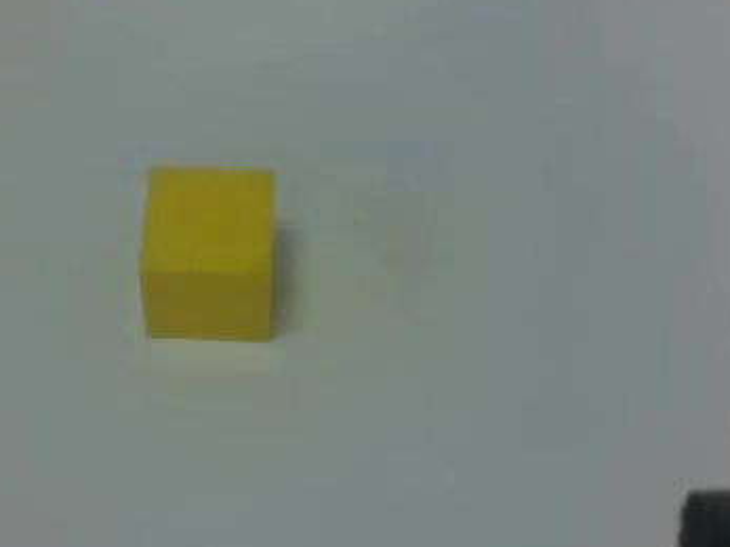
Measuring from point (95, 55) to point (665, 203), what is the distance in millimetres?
213

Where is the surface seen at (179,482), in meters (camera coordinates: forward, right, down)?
(0.375, -0.054, 0.062)

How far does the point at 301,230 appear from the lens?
0.43m

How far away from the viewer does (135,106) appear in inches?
18.16

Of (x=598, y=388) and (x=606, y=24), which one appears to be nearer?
(x=598, y=388)

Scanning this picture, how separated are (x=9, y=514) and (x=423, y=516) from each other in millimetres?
119

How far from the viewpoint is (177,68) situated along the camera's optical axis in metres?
0.47

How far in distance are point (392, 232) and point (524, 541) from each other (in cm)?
11.6

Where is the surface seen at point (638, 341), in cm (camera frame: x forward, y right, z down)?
(41.9, 8.6, 2.2)

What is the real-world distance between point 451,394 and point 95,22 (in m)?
0.20

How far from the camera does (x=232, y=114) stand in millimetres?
463

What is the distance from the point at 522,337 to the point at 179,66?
16.6 centimetres

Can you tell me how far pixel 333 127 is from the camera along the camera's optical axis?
46.3 cm

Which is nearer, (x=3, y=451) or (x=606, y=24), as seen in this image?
(x=3, y=451)

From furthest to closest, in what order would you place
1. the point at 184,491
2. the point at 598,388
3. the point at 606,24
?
the point at 606,24 → the point at 598,388 → the point at 184,491

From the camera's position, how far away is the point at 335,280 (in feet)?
1.39

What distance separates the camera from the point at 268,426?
388 mm

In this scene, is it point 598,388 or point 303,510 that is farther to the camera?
point 598,388

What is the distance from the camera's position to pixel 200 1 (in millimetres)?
497

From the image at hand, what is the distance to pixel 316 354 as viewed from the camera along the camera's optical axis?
15.95 inches

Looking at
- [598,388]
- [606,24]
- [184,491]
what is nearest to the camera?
[184,491]

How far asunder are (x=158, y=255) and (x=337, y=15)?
6.36 inches

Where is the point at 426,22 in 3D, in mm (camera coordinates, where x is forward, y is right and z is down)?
(500, 24, -98)
